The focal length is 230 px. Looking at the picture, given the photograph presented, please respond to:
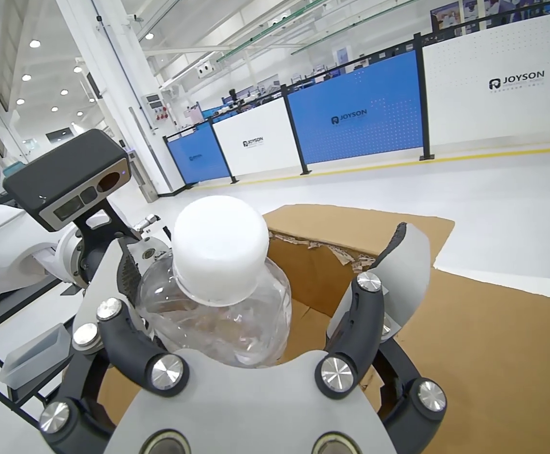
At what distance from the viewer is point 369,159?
297.5cm

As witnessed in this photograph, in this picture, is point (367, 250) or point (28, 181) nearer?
point (28, 181)

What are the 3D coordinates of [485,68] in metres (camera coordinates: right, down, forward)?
(1.829, -1.364, 1.888)

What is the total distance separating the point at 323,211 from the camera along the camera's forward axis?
0.399 metres

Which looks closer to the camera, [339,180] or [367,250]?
[367,250]

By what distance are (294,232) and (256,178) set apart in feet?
11.937

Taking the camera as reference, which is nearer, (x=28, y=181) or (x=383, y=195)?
(x=28, y=181)

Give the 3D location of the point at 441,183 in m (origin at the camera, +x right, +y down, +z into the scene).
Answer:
(1.396, -0.357, 1.977)

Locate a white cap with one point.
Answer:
(218, 252)

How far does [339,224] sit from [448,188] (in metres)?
2.028

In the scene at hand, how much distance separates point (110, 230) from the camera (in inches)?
8.36

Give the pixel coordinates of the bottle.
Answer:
(218, 315)

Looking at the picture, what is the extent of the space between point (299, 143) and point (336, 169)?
2.040 ft

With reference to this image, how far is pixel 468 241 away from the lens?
1354mm

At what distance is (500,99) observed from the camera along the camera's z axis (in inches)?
76.84

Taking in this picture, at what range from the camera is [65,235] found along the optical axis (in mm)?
209

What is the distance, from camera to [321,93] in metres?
2.683

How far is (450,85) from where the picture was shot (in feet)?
6.869

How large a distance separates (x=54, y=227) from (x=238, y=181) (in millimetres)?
4107
